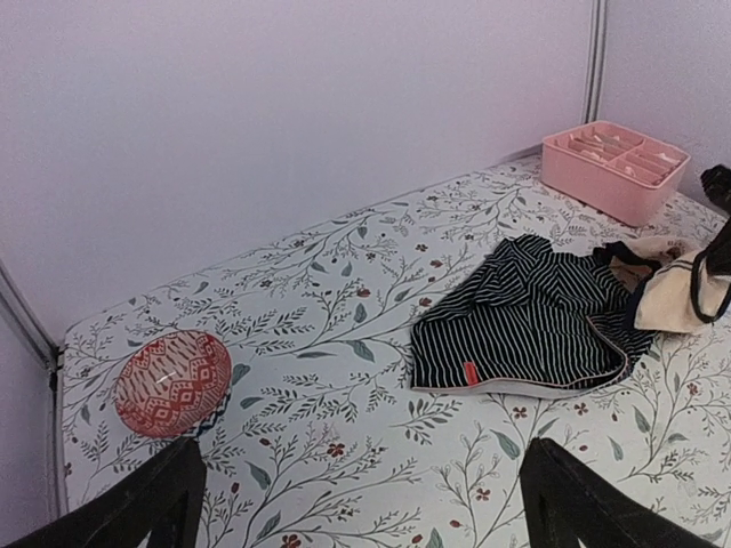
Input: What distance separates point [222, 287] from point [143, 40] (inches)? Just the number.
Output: 12.7
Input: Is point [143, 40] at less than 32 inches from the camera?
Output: yes
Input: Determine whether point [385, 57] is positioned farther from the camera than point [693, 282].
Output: yes
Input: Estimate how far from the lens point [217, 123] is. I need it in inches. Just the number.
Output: 17.1
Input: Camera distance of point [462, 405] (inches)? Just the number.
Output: 13.0
